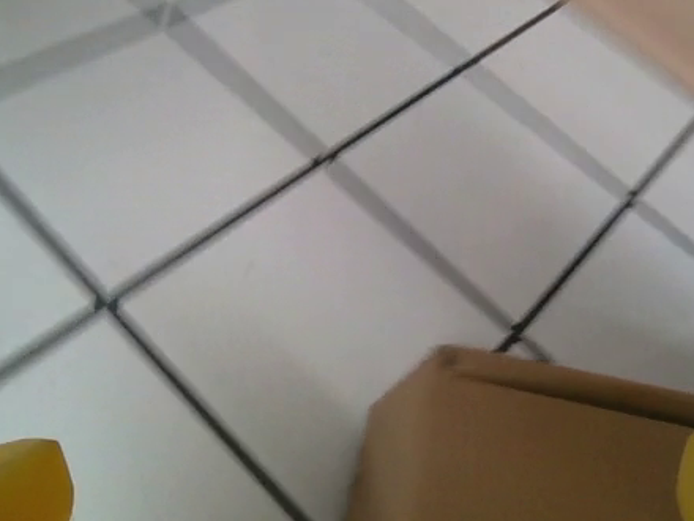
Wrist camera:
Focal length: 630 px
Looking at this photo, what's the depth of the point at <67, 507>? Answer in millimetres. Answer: 96 mm.
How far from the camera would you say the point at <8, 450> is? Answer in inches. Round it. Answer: 3 in.
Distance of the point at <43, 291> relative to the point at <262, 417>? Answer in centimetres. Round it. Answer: 8 cm.
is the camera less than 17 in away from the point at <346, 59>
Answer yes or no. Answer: Yes.
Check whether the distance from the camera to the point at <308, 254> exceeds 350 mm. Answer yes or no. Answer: No.
